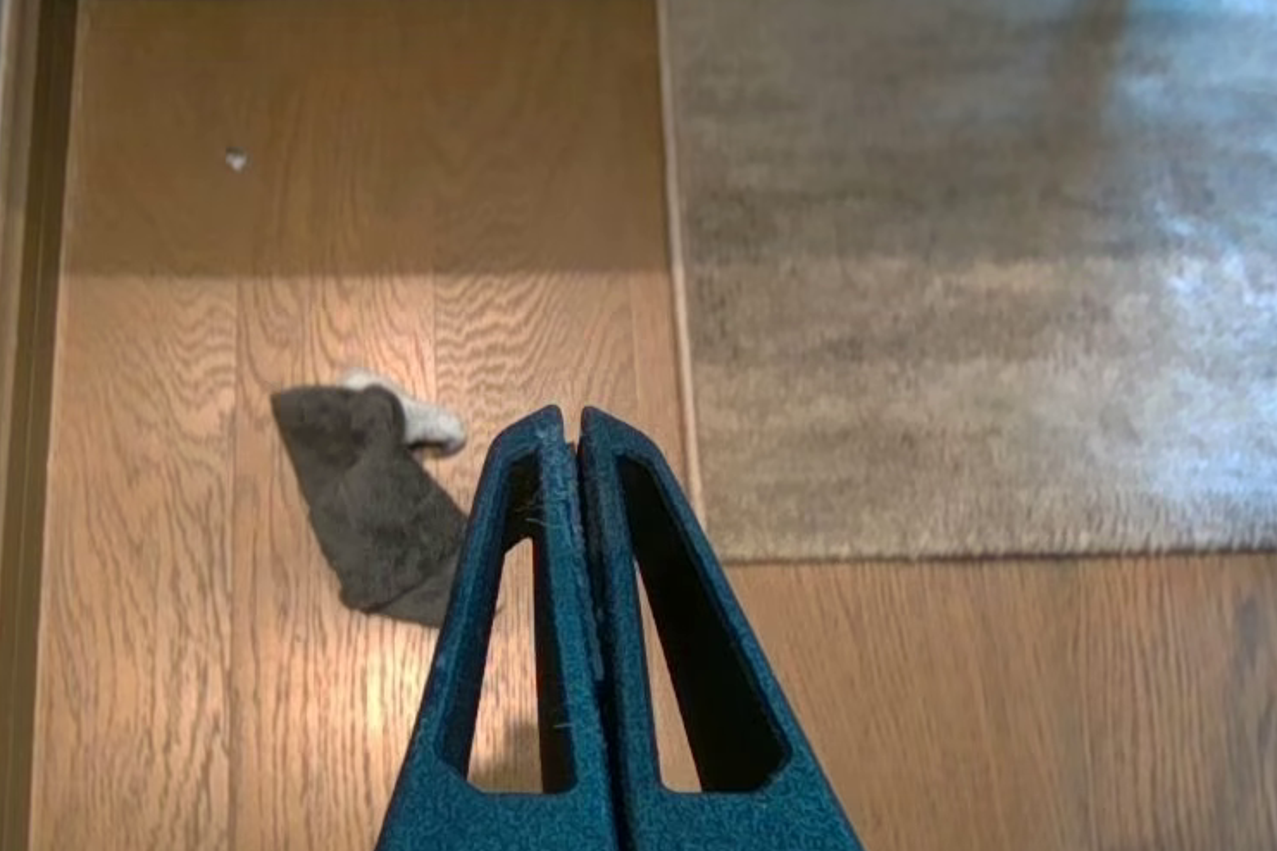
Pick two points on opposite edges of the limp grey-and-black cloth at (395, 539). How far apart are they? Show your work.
Actual span ≈ 15.4 cm
Edge pixels: (340, 388), (426, 625)
Span in the image = √((426 − 340)² + (625 − 388)²) = 252 px
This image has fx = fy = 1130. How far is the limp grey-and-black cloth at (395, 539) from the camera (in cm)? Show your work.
Distance from the camera = focal length × actual span / span in the image = 1130 × 15.4 / 252 = 69.1 cm
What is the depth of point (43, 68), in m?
0.719
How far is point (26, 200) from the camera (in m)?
0.691
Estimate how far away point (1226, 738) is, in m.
0.679
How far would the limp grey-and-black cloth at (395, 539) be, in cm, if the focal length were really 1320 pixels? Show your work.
Distance from the camera = focal length × actual span / span in the image = 1320 × 15.4 / 252 = 80.7 cm
